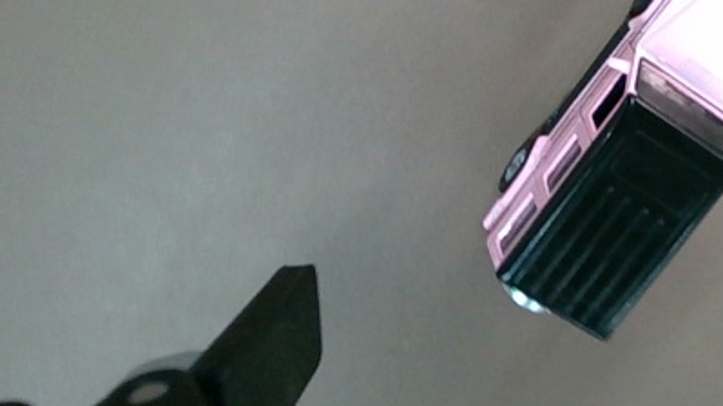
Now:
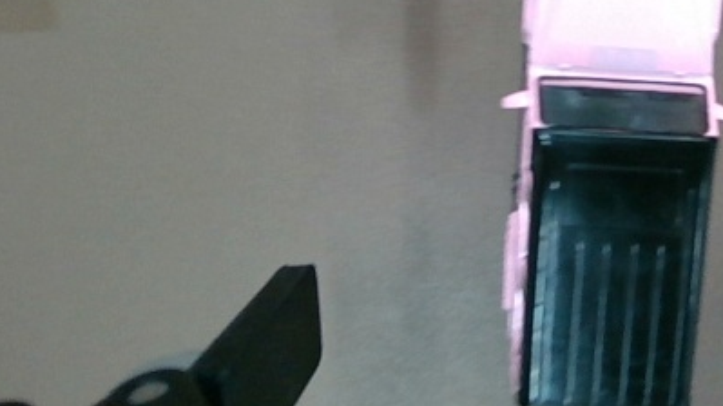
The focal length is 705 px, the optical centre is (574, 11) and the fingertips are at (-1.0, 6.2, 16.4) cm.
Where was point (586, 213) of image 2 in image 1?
[628, 171]
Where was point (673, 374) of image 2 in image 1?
[612, 309]
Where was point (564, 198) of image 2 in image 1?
[619, 152]
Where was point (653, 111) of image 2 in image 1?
[705, 125]
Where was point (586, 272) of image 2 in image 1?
[602, 207]
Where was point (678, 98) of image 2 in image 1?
out of view
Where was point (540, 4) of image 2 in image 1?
[670, 6]
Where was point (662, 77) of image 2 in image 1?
[721, 105]
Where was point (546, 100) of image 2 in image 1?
[640, 76]
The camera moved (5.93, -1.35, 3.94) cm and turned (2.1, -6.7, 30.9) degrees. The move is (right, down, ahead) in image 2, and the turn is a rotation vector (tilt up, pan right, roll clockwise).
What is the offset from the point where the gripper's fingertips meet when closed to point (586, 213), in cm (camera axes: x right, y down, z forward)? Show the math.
In image 1: (628, 171)
Lens distortion: small
Corrected for the turn = (628, 171) rotated by (-2.1, 6.7, -30.9) degrees = (793, 127)
Shift in x = 793 - 586 = 207 px
Pixels from centre = 793 - 574 = 219 px
Depth = (focal length * move right - pixels from centre * move ahead) / shift = (705 * 5.93 - 219 * 3.94) / 207 = (4180.65 - 862.86) / 207 = 3317.79 / 207 = 16.0 cm
Right of the camera = (x - centre x) * depth / focal length = (586 - 574) * 16.0 / 705 = 0.3 cm
Down from the camera = (y - centre y) * depth / focal length = (213 - 11) * 16.0 / 705 = 4.6 cm
From the fingertips = (right, down, depth) - fingertips = (0.3, 4.6, 16.0) - (-1.0, 6.2, 16.4) = (1.3, -1.6, -0.4) cm
Between the fingers? maybe
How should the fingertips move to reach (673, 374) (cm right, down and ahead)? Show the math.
In image 1: (612, 309)
Lens distortion: small
Corrected for the turn = (612, 309) rotated by (-2.1, 6.7, -30.9) degrees = (855, 260)
Shift in x = 855 - 673 = 182 px
Pixels from centre = 855 - 574 = 281 px
Depth = (focal length * move right - pixels from centre * move ahead) / shift = (705 * 5.93 - 281 * 3.94) / 182 = (4180.65 - 1107.14) / 182 = 3073.51 / 182 = 16.9 cm
Right of the camera = (x - centre x) * depth / focal length = (673 - 574) * 16.9 / 705 = 2.4 cm
Down from the camera = (y - centre y) * depth / focal length = (374 - 11) * 16.9 / 705 = 8.7 cm
From the fingertips = (right, down, depth) - fingertips = (2.4, 8.7, 16.9) - (-1.0, 6.2, 16.4) = (3.4, 2.5, 0.5) cm
Between the fingers? no
